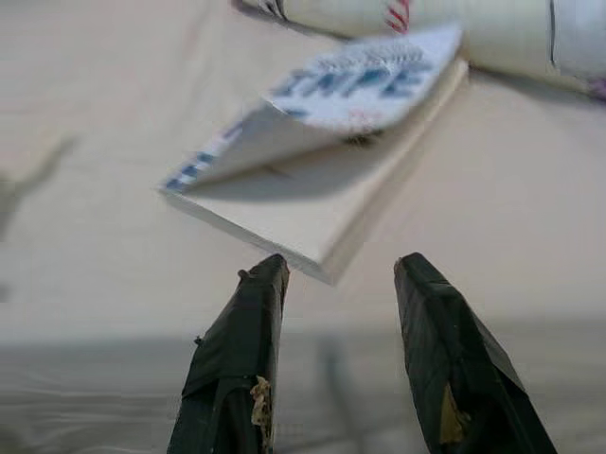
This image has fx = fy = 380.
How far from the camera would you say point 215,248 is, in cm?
Approximately 23.2 centimeters.
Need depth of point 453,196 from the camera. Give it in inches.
That's 8.7 inches.
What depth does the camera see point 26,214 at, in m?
I'd say 0.296 meters.
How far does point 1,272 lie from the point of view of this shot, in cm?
About 26.1 centimeters from the camera.
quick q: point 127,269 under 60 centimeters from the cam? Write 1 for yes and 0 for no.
1
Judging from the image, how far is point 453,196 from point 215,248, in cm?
roughly 14.3 centimeters
